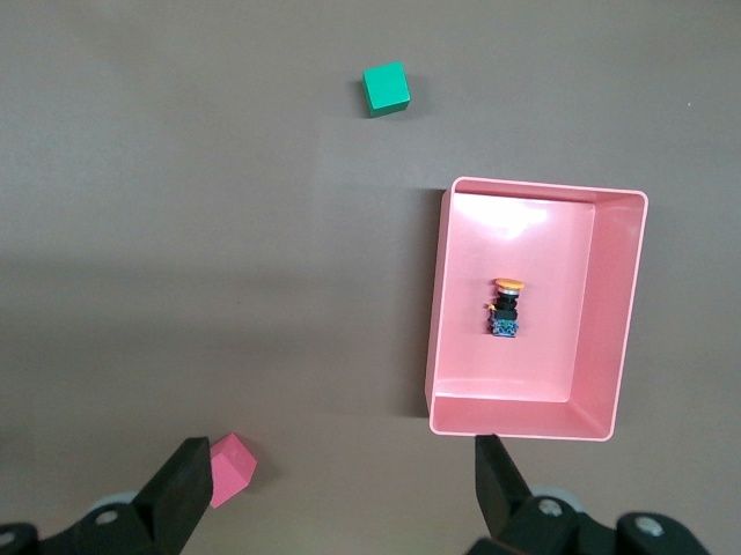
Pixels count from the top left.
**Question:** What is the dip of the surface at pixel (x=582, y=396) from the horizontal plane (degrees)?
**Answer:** 80 deg

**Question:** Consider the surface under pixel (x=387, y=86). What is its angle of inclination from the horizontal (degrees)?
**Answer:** 3 deg

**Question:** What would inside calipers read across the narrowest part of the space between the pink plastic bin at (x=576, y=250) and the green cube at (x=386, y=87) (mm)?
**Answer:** 115mm

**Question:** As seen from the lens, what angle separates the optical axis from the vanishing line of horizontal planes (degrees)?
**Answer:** 82 deg

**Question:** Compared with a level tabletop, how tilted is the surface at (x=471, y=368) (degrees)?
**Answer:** 0 deg

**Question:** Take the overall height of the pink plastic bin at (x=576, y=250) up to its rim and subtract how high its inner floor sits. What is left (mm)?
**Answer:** 82mm

